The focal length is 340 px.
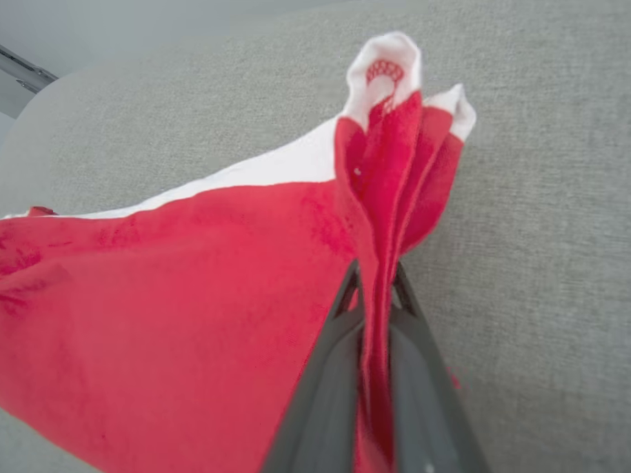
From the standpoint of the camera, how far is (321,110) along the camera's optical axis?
20.2 centimetres

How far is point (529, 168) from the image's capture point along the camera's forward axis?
0.429 feet

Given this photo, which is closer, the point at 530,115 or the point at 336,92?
the point at 530,115

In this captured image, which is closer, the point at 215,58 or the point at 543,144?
the point at 543,144

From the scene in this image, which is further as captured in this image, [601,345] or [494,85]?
[494,85]

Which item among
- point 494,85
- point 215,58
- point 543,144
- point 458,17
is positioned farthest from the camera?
point 215,58

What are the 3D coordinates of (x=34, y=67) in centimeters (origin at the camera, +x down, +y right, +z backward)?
(-48.3, -79.9, -104.1)

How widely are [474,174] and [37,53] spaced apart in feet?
4.064

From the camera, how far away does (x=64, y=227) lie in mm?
241

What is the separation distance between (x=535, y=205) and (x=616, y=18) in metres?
0.106

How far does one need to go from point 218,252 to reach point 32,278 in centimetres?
14.5

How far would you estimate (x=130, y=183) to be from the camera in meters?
0.274

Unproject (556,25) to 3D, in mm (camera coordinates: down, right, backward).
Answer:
(-105, 119, -152)

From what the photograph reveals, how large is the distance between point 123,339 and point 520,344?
191mm

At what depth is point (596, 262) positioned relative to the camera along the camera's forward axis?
10.9 centimetres

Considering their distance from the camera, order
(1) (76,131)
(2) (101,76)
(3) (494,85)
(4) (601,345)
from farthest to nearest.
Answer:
(2) (101,76)
(1) (76,131)
(3) (494,85)
(4) (601,345)

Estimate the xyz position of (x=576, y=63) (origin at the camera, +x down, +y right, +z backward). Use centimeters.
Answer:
(-8.0, 11.9, -13.8)

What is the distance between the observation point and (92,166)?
0.316 metres

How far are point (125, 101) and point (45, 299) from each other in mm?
198

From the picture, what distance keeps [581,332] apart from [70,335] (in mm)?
256

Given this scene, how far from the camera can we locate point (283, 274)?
0.154m

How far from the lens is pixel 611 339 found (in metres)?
0.100

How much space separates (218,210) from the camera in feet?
0.585
